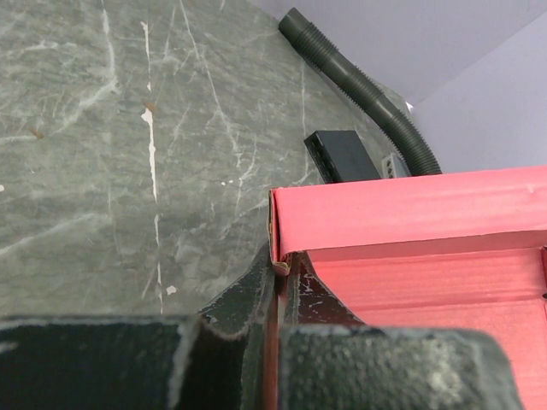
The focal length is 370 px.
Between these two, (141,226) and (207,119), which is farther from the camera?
(207,119)

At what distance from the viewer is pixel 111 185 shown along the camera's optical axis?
0.970 ft

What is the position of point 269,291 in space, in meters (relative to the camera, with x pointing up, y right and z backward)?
(-0.022, -0.001, -0.094)

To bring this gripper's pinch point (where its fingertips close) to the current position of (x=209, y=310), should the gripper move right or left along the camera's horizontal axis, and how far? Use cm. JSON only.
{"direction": "left", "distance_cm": 2.0}

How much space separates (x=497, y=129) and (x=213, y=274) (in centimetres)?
67.9

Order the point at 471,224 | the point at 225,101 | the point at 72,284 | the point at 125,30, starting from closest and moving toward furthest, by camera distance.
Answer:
the point at 471,224, the point at 72,284, the point at 125,30, the point at 225,101

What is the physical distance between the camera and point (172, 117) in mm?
366

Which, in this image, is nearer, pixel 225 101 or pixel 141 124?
pixel 141 124

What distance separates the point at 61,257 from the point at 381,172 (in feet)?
1.540

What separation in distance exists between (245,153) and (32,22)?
213 mm

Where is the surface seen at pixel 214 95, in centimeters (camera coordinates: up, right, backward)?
(12.3, -6.6, -42.0)

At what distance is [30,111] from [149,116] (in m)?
0.094

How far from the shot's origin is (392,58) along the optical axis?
72.9 centimetres

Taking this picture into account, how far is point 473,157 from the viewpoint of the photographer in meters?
0.748

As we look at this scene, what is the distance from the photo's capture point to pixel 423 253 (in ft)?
0.571

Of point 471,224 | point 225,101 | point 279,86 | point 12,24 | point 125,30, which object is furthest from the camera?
point 279,86

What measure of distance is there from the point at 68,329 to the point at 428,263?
0.561 feet

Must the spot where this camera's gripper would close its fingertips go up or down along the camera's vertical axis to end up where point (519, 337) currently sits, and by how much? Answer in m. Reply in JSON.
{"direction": "down", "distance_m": 0.046}

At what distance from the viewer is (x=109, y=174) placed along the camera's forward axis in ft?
0.983

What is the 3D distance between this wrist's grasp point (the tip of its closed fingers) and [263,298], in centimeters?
6.0

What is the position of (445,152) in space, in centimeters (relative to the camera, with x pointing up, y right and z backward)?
(11.8, 38.7, -79.9)

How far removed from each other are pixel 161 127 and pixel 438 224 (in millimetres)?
301

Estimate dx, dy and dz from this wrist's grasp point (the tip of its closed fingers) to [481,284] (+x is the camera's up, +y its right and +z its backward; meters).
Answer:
(-0.021, 0.096, -0.024)

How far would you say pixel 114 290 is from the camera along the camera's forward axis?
26.1 cm

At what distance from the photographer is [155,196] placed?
0.316m

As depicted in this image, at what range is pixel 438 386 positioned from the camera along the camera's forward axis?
0.097 ft

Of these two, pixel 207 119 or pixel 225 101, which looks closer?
pixel 207 119
